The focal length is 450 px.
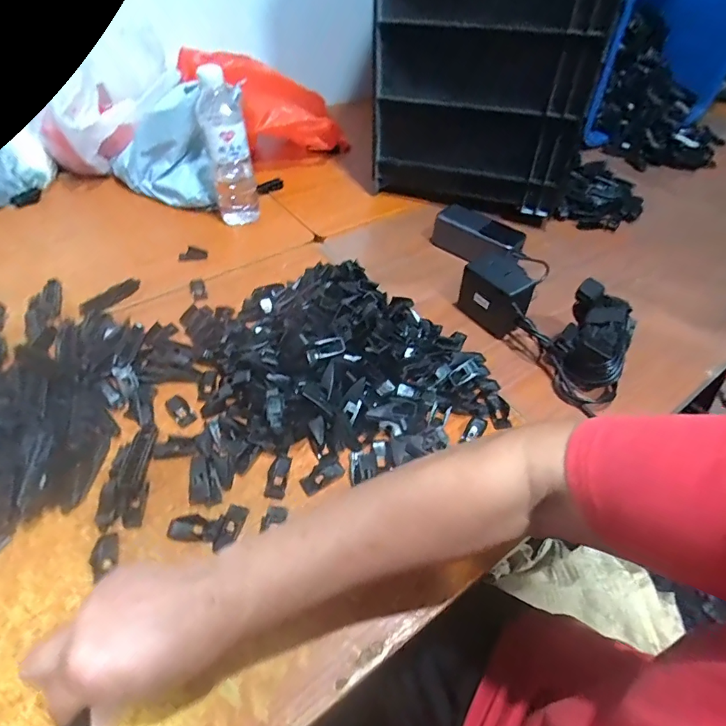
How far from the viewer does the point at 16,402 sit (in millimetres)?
431

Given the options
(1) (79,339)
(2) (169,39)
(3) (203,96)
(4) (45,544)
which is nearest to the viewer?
(4) (45,544)

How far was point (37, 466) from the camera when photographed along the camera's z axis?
1.285ft

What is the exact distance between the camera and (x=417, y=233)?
0.72m

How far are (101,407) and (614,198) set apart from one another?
2.890 feet

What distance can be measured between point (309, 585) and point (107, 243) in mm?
605

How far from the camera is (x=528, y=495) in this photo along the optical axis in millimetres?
279

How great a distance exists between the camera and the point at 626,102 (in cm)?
107.9

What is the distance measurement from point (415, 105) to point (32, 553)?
754mm

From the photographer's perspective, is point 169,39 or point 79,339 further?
point 169,39

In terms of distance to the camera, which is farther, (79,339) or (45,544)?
(79,339)

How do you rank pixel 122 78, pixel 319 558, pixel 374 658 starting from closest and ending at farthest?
pixel 319 558 → pixel 374 658 → pixel 122 78

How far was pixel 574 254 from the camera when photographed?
0.73m

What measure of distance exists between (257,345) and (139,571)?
276mm

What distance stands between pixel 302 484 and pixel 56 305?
16.16 inches

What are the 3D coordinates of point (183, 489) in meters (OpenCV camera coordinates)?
(-0.165, 0.116, 0.411)

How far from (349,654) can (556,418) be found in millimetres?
308

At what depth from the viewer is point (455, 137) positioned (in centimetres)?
73.1

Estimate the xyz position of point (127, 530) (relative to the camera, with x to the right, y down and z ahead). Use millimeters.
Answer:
(-203, 145, 385)

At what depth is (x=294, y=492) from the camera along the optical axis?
414 millimetres

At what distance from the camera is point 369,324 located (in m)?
0.50

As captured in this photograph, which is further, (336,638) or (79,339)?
(79,339)

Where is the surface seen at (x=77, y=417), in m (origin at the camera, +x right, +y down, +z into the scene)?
(-0.280, 0.053, 0.439)
